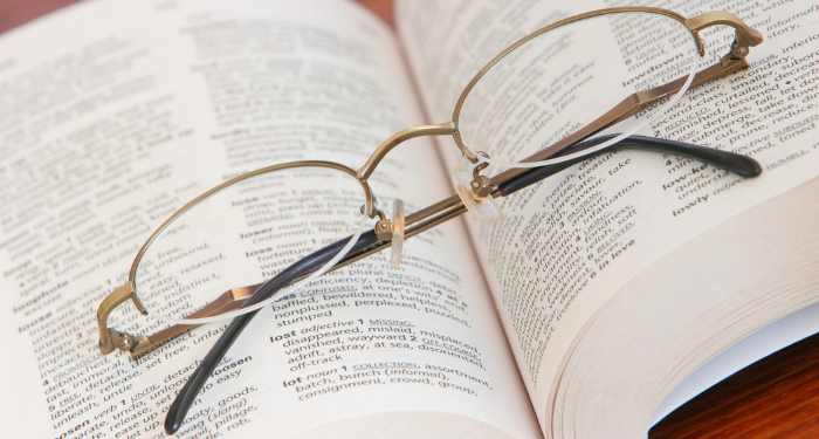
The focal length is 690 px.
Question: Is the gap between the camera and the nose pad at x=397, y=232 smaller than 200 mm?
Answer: yes

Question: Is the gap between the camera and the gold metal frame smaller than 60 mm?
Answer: no

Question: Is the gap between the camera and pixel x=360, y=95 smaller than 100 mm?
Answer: no

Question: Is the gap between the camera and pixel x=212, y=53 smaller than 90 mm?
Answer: no

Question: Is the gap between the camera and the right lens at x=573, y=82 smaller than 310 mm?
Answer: yes

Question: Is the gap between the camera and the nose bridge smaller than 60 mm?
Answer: no

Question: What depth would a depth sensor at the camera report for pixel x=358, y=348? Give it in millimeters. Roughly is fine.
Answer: 124 mm

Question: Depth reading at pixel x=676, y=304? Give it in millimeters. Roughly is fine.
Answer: 117 mm

